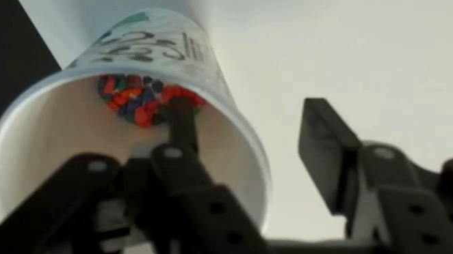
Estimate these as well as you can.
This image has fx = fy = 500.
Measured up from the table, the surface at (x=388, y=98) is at 0.00 m.
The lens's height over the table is 0.24 m.
